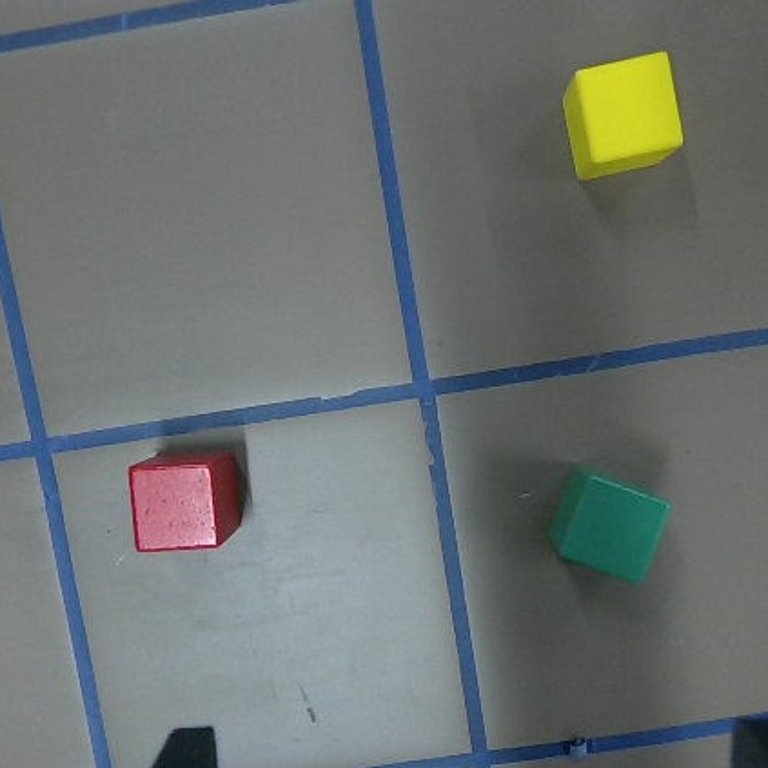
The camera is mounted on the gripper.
breadth of the red block at pixel (186, 494): 6.5 centimeters
